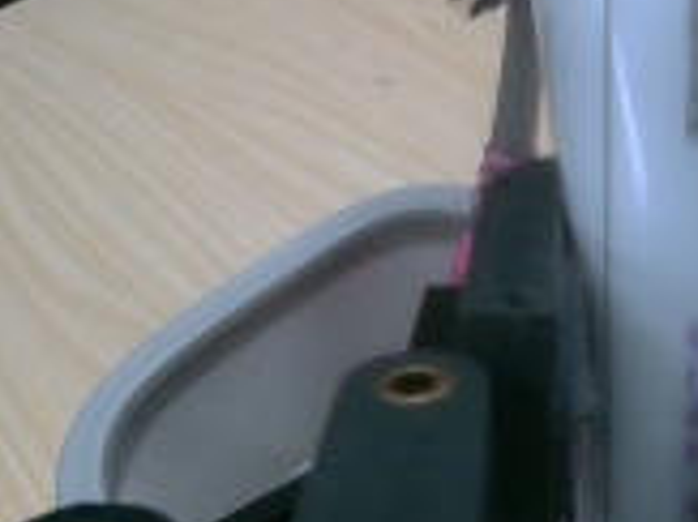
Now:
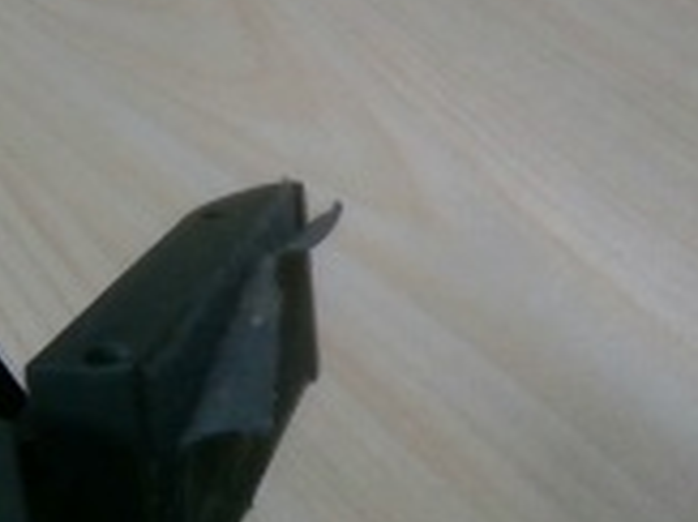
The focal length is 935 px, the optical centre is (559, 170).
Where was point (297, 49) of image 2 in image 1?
out of view
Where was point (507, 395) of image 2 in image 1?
out of view
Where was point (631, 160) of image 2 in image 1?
out of view
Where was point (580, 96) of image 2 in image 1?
out of view
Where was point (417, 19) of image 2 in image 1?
out of view
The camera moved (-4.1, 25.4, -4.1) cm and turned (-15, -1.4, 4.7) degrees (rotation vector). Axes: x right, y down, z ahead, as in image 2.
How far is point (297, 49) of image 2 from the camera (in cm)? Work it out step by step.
Same point in image 1: out of view, so can't triangulate
Estimated depth ≈ 17.7 cm
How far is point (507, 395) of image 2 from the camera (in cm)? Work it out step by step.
Same point in image 1: out of view, so can't triangulate
Estimated depth ≈ 13.6 cm
